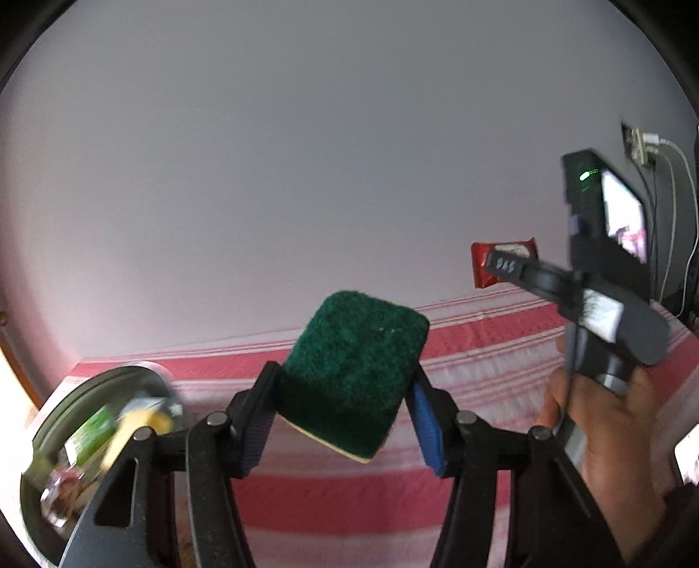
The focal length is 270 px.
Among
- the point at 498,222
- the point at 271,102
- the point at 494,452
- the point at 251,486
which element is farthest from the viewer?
the point at 498,222

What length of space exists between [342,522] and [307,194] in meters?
0.342

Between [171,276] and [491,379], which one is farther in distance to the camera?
[171,276]

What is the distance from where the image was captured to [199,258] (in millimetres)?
342

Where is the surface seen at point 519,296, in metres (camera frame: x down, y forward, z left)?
(0.003, 0.379, -0.289)

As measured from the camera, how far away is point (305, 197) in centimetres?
31.0

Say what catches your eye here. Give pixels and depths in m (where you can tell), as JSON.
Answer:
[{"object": "plain white wall", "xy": [306, 175], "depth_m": 0.296}, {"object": "packet", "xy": [483, 262]}, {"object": "metal bowl", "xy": [53, 433]}]

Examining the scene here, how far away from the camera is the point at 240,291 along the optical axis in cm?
36.9

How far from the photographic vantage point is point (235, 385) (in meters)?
0.333

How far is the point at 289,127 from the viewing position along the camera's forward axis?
0.267 meters

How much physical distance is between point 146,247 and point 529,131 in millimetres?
595

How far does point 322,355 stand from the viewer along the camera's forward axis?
4.23 inches

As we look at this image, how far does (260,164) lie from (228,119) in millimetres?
76

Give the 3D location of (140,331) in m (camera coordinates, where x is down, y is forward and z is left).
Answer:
(0.073, 0.404, 0.393)

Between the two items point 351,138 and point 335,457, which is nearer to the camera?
point 335,457

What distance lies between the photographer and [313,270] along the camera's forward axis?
35.6 cm

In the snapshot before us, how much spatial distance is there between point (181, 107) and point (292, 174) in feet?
0.620

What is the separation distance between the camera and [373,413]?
0.095 metres
